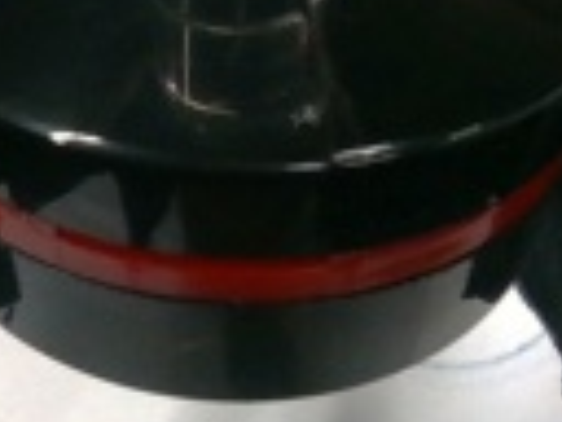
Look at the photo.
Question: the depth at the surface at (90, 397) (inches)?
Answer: 5.5 in

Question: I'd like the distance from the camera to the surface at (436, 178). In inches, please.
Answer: 2.4 in

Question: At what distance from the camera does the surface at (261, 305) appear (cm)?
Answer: 6.3 cm

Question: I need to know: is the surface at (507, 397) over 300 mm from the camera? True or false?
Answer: false

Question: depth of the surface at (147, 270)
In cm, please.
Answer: 6.2 cm

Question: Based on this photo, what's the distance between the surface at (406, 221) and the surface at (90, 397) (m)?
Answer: 0.088 m

